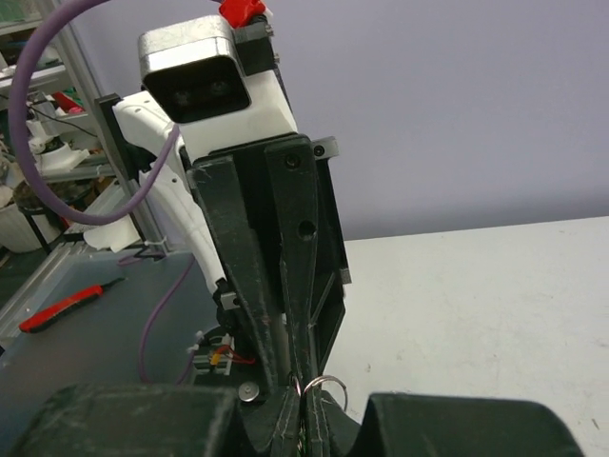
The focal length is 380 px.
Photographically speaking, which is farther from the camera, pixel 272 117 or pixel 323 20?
pixel 323 20

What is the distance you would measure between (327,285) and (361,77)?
1.760ft

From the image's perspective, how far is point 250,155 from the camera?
0.571 feet

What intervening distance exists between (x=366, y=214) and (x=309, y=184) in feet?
2.051

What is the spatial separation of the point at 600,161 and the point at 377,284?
47.6 centimetres

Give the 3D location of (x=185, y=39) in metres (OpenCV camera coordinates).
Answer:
(-0.048, -0.076, 0.150)

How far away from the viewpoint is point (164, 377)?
55.0 centimetres

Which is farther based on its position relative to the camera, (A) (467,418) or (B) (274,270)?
(B) (274,270)

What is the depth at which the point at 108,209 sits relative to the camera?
100.5cm

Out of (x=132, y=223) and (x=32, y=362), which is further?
(x=132, y=223)

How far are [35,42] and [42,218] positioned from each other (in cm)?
227.9

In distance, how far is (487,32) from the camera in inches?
22.53

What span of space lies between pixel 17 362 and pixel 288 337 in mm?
684

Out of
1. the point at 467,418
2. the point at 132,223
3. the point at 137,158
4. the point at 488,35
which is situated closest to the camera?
the point at 467,418

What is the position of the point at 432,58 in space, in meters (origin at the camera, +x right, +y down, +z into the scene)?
(0.209, -0.271, 0.598)

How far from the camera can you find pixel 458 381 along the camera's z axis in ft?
1.584

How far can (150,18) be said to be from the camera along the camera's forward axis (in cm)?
59.3

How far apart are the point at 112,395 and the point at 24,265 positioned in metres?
2.923

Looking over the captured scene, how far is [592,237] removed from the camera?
2.177ft

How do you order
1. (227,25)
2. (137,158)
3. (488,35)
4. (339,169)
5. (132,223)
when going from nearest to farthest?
(227,25) < (137,158) < (488,35) < (339,169) < (132,223)

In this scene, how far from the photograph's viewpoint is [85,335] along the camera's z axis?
64.1cm

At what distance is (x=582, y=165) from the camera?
0.689 m

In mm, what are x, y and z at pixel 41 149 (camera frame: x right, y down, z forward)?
(-869, -256, 1231)
